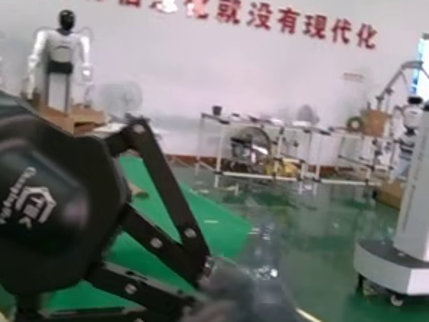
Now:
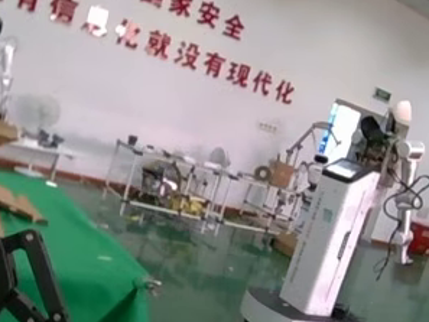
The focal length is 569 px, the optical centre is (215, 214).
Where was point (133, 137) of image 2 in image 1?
[217, 108]
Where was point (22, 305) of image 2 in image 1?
[142, 222]
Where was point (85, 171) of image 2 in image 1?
[175, 149]
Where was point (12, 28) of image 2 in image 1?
[84, 19]
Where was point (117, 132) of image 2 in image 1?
[200, 105]
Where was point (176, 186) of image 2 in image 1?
[267, 152]
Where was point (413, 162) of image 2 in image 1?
out of view
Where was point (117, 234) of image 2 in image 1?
[217, 203]
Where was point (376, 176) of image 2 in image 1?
out of view
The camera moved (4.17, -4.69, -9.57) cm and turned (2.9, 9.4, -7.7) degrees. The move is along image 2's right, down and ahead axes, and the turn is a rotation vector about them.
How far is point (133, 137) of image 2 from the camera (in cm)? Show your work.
Same point in image 1: (217, 108)
Lens distortion: small
Without the rotation = (217, 108) rotated by (-2.9, -9.4, 7.7) degrees = (136, 131)
Shift in y = 131 - 137 = -6 px, too small to triangulate
Depth ≈ 632.3 cm
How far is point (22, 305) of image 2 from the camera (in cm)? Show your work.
Same point in image 1: (142, 222)
Lens distortion: small
Without the rotation = (142, 222) rotated by (-2.9, -9.4, 7.7) degrees = (42, 235)
Shift in y = 235 - 305 = -70 px
Pixels from centre = 235 - 214 = 21 px
Depth = (focal length × move down - pixels from centre × move ahead) / shift = (569 × (-4.69) - 21 × (-9.57)) / (-70) = (-2668.61 - (-200.97)) / (-70) = -2467.64 / (-70) = 35.3 cm
